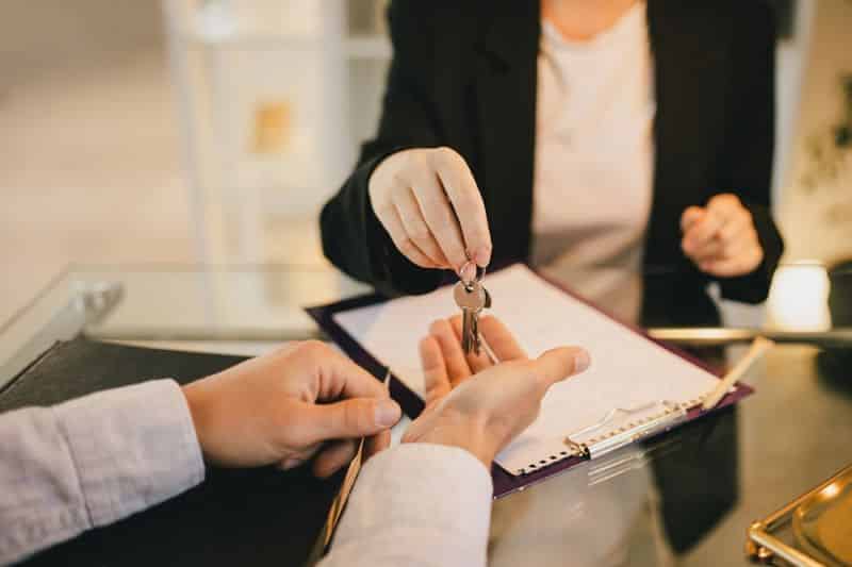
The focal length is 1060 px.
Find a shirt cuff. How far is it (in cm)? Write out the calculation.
Position in the image: (131, 448)
Opposite edges: (77, 473), (191, 419)
Apparent span = sqrt((191 - 77)^2 + (473 - 419)^2) = 126 px
Physical span ≈ 8.4 cm
Distance = focal length * physical span / apparent span = 1060 * 8.4 / 126 = 70.7 cm
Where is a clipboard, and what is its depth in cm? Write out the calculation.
Position in the image: (574, 440)
Opposite edges: (306, 310), (750, 393)
Apparent span = sqrt((750 - 306)^2 + (393 - 310)^2) = 452 px
Physical span ≈ 34.4 cm
Distance = focal length * physical span / apparent span = 1060 * 34.4 / 452 = 80.7 cm
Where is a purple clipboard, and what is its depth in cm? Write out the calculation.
Position in the image: (416, 402)
Opposite edges: (305, 310), (749, 393)
Apparent span = sqrt((749 - 305)^2 + (393 - 310)^2) = 452 px
Physical span ≈ 36.2 cm
Distance = focal length * physical span / apparent span = 1060 * 36.2 / 452 = 84.9 cm
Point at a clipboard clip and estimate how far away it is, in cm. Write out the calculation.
Position in the image: (625, 428)
Opposite edges: (569, 447), (686, 407)
Apparent span = sqrt((686 - 569)^2 + (447 - 407)^2) = 124 px
Physical span ≈ 9.3 cm
Distance = focal length * physical span / apparent span = 1060 * 9.3 / 124 = 79.5 cm
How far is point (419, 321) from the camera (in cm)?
95.5
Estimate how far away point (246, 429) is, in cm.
72.6
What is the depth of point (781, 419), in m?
0.862
